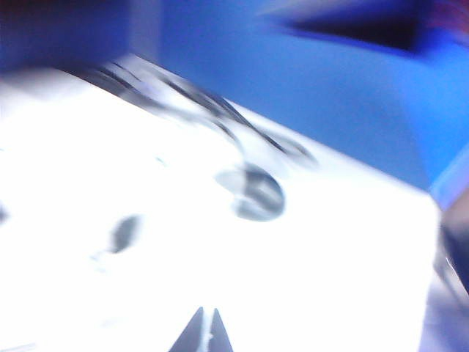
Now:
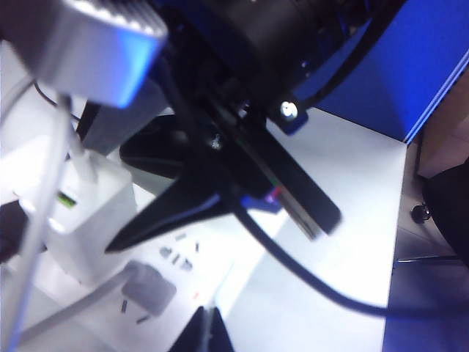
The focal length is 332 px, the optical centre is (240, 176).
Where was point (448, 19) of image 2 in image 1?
out of view
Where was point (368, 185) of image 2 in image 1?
[401, 240]
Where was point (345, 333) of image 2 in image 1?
out of view
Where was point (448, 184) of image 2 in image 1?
out of view
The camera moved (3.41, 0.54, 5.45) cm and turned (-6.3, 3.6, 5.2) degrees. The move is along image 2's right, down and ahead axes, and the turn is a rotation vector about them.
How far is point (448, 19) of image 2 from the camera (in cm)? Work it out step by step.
Same point in image 1: out of view, so can't triangulate
Depth by eye ≈ 35.9 cm
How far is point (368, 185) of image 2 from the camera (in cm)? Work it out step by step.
Same point in image 1: (401, 240)
Lens distortion: small
With the camera's turn undone = (401, 240) rotated by (6.3, -3.6, -5.2) degrees = (377, 188)
Shift in x = 377 - 368 = 9 px, too small to triangulate
Depth by eye ≈ 41.0 cm
